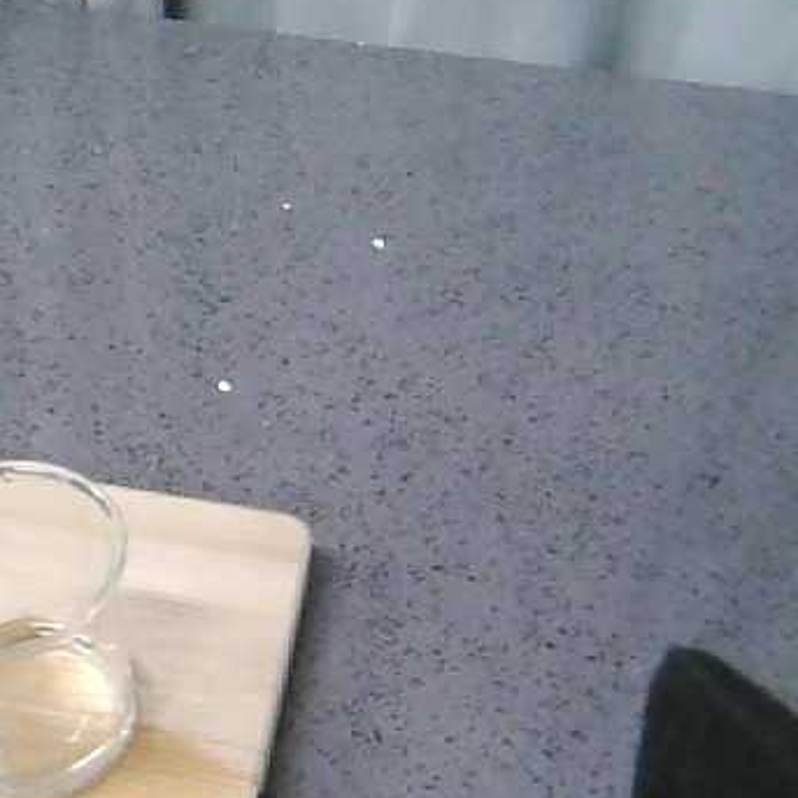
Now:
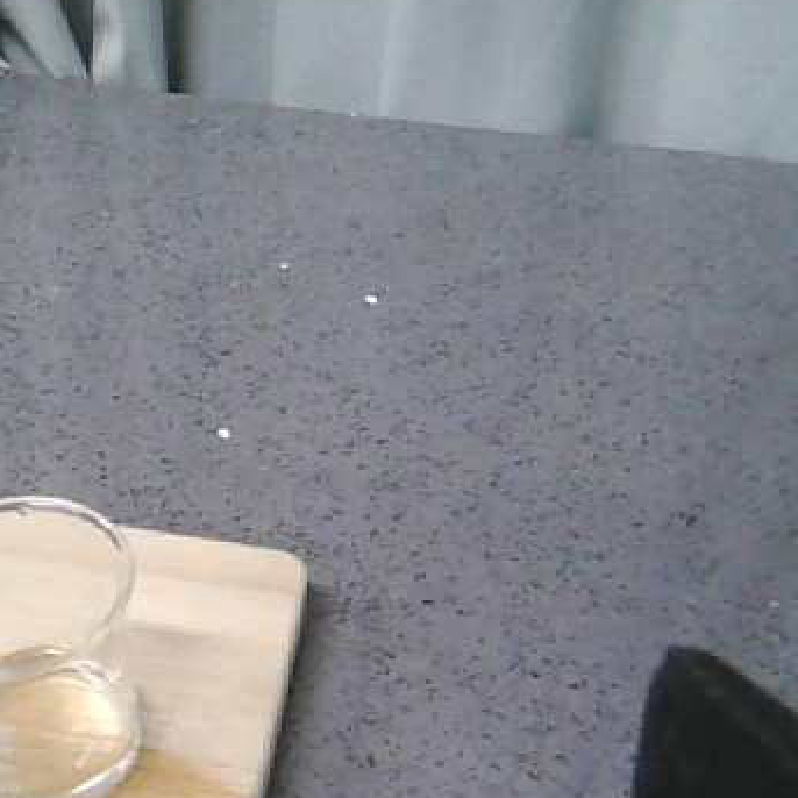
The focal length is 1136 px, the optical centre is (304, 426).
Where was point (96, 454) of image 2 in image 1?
[89, 408]
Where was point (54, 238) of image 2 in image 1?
[46, 175]
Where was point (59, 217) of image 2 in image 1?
[51, 152]
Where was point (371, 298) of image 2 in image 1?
[378, 242]
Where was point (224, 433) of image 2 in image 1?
[224, 386]
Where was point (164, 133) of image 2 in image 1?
[161, 63]
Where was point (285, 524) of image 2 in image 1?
[287, 484]
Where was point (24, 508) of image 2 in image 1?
[9, 474]
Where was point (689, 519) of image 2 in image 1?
[712, 481]
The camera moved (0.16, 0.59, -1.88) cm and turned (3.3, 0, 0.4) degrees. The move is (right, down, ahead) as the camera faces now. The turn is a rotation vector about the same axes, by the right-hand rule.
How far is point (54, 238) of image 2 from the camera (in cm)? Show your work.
Match in image 1: (46, 175)
Lens distortion: small
With the camera's turn undone = (46, 175) rotated by (-3.3, 0, -0.4) degrees = (47, 245)
Shift in x = 47 − 54 = -7 px, too small to triangulate
Depth by eye ≈ 49.0 cm
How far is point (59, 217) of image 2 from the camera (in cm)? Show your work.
Match in image 1: (51, 152)
Lens distortion: small
With the camera's turn undone = (51, 152) rotated by (-3.3, 0, -0.4) degrees = (52, 222)
Shift in x = 52 − 59 = -7 px, too small to triangulate
Depth by eye ≈ 50.4 cm
